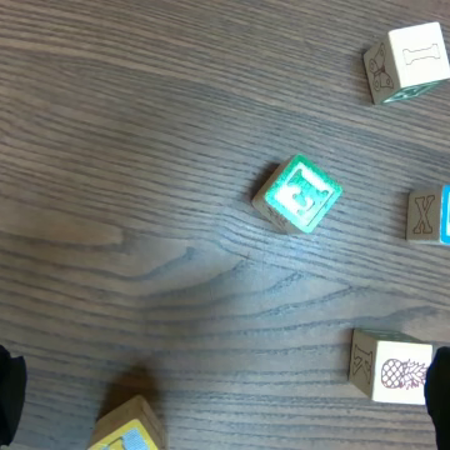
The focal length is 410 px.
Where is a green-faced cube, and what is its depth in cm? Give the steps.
Pixel: (298, 195)
Edges: (271, 175), (323, 217)
Apparent size = √((323 - 271)² + (217 - 175)²) = 67 px
Actual size ≈ 3.3 cm
Distance = focal length × actual size / apparent size = 410 × 3.3 / 67 = 20.2 cm
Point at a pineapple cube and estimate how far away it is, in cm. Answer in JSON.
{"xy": [391, 356], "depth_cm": 20.3}
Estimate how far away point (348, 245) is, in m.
0.23
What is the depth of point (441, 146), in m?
0.24
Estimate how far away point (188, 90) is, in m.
0.23
